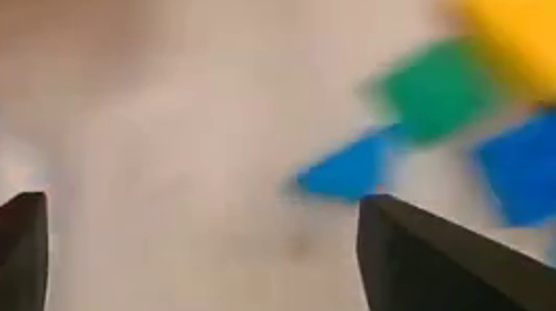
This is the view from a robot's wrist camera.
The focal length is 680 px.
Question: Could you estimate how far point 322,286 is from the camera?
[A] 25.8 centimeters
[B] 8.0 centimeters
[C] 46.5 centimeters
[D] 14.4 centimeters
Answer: [A] 25.8 centimeters

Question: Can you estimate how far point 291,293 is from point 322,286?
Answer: 1.2 centimeters

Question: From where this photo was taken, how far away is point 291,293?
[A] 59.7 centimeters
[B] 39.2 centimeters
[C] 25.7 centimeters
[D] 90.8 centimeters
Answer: [C] 25.7 centimeters

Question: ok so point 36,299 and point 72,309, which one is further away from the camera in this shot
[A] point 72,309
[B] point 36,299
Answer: [A] point 72,309

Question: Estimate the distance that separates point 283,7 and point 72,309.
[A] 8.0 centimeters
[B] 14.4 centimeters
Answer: [B] 14.4 centimeters

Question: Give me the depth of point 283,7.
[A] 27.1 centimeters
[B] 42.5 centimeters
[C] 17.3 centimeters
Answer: [A] 27.1 centimeters

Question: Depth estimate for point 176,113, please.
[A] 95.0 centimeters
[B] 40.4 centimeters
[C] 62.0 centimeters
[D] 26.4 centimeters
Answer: [D] 26.4 centimeters

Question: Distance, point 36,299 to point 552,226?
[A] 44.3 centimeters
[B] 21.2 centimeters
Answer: [B] 21.2 centimeters

